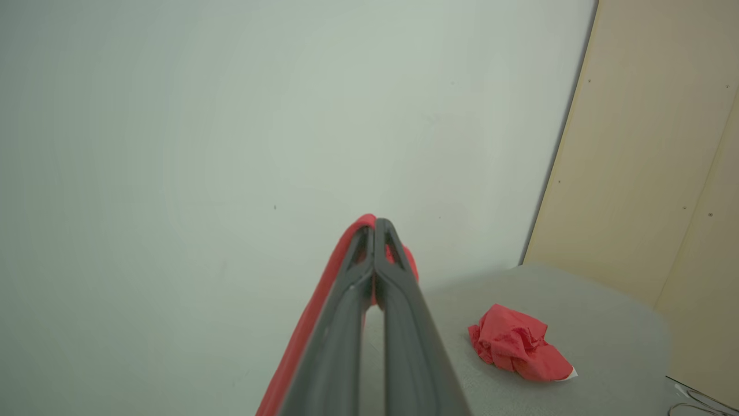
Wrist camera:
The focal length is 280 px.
What is the direct line distance between the beige panel at [652, 145] and pixel [545, 99]? Use inches. Digits only. 17.1
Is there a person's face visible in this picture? No, there is no face visible in the picture.
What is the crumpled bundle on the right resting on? It is resting on a grey surface.
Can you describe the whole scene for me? A grey gripper in the foreground is holding some red fabric, and another crumpled piece of red fabric lies on a grey surface to the right. Behind them is a plain pale wall, with beige paneling on the right side. Some thin wires show in the lower right corner.
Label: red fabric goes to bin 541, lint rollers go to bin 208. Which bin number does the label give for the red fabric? The label says the red fabric goes to bin 541.
